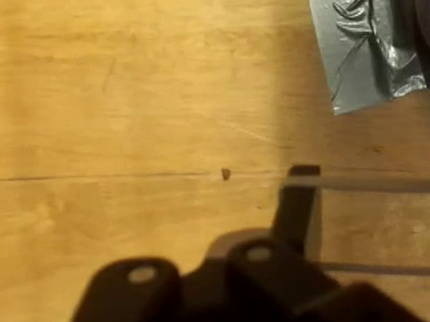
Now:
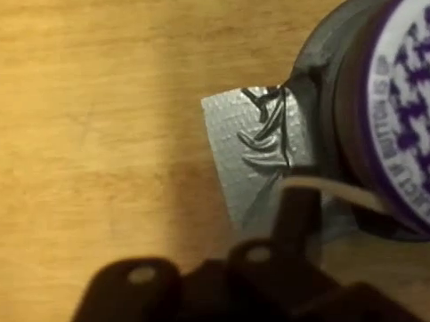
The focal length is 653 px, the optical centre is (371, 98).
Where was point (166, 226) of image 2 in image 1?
[274, 75]
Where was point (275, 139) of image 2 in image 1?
[363, 10]
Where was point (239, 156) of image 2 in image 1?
[333, 22]
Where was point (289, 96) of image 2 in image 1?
out of view
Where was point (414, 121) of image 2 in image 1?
out of view
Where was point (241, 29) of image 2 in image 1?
out of view
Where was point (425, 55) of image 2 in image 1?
out of view
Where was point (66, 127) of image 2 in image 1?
out of view
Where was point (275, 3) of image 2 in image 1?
out of view
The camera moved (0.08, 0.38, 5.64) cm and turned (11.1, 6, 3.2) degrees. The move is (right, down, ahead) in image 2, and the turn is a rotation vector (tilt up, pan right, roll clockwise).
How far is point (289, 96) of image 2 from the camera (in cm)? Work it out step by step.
Same point in image 1: out of view, so can't triangulate
Depth by eye ≈ 25.7 cm
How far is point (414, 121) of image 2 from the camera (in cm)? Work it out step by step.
Same point in image 1: out of view, so can't triangulate
Depth by eye ≈ 12.1 cm
